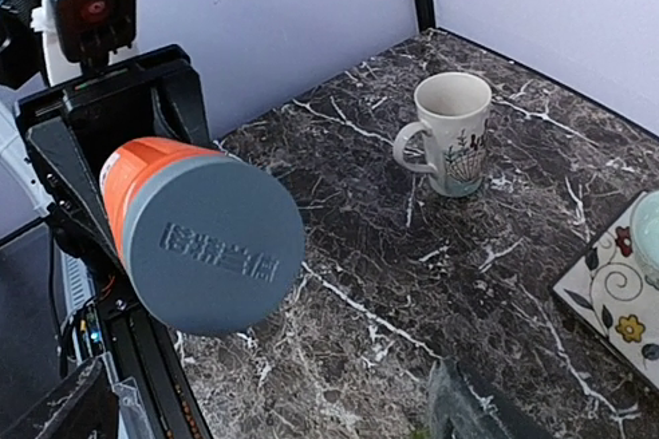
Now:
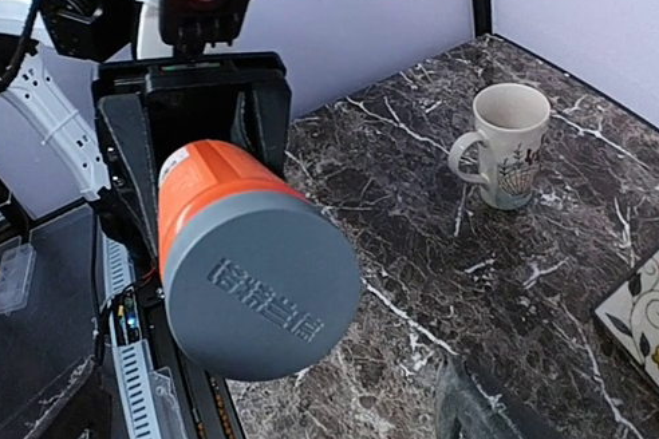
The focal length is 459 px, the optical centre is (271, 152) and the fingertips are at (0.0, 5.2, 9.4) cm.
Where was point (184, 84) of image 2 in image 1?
[99, 96]
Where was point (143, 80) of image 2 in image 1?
[62, 103]
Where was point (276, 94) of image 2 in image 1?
[186, 81]
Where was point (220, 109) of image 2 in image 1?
[138, 111]
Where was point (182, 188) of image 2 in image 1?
[120, 182]
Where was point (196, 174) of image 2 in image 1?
[129, 166]
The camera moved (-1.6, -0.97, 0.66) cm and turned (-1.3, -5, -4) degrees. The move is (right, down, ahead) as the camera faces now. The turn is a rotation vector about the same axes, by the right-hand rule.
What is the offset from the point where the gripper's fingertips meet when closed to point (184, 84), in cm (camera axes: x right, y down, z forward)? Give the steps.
Same point in image 1: (99, 96)
Lens distortion: too large to triangulate
Estimated depth ~ 21.3 cm
Right of the camera = (x - centre x) * depth / focal length = (184 - 271) * 21.3 / 459 = -4.0 cm
Down from the camera = (y - centre y) * depth / focal length = (84 - 152) * 21.3 / 459 = -3.2 cm
From the fingertips = (right, down, depth) - fingertips = (-4.0, -3.2, 21.3) - (0.0, 5.2, 9.4) = (-4.0, -8.4, 11.9) cm
If I closed now, would that point be between the fingertips? no
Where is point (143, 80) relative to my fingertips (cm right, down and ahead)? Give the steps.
Same point in image 1: (62, 103)
Lens distortion: too large to triangulate
Estimated depth ~ 21.6 cm
Right of the camera ~ -6.2 cm
Down from the camera ~ -3.5 cm
From the fingertips = (right, down, depth) - fingertips = (-6.2, -3.5, 21.6) - (0.0, 5.2, 9.4) = (-6.2, -8.7, 12.2) cm
If I closed now, would that point be between the fingertips? no
